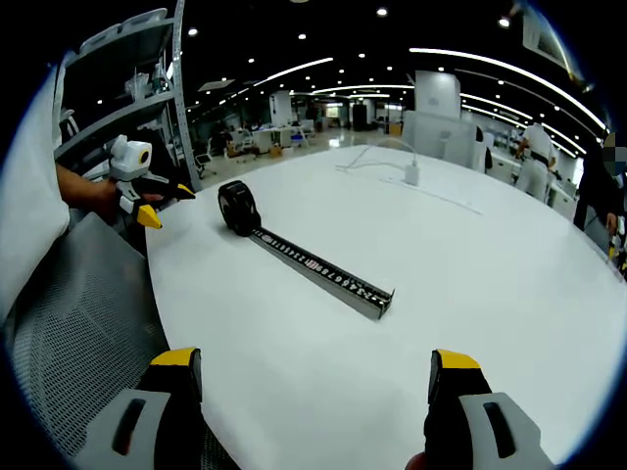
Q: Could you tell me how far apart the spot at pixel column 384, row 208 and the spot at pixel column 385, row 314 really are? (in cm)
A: 23.7 centimeters
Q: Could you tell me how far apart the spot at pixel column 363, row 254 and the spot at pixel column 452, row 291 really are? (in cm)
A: 12.4 centimeters
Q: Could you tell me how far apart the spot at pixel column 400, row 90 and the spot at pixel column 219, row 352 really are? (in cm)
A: 612.2 centimeters
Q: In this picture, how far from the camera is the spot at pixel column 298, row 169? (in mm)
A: 584 millimeters
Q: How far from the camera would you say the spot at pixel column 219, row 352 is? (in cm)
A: 15.9 centimeters
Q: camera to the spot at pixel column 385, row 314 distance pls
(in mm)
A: 189 millimeters
